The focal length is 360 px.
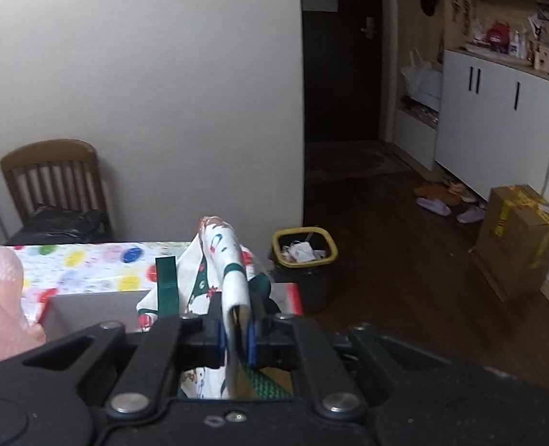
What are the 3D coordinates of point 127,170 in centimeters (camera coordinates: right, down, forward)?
(-53.0, -19.1, 121.7)

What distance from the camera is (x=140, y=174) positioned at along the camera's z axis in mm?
1235

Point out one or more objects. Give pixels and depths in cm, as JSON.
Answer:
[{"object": "cardboard carton", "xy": [519, 239], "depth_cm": 128.5}, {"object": "yellow-rimmed bin", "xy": [305, 254], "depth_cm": 137.0}, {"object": "dark wood floor", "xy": [413, 283], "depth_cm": 156.9}]

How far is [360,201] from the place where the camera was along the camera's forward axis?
222.0cm

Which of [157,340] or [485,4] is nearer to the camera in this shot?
[157,340]

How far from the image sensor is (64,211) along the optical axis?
3.790 feet

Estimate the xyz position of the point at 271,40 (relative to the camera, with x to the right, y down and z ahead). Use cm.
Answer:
(0.2, -60.2, 107.9)

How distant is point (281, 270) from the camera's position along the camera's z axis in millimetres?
1327

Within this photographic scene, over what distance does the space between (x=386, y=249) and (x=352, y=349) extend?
1795 mm

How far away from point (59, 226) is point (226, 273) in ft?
3.901

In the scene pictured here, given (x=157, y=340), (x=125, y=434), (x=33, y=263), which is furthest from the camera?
(x=33, y=263)

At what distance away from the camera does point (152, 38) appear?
99.7 centimetres

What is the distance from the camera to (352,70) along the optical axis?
2679 millimetres

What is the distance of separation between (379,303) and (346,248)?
16.06 inches

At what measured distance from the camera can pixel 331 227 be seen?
6.467 feet

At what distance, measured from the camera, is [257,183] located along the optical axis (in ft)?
4.419

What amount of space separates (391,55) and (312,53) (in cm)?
64.9

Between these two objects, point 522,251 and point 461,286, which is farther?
point 461,286
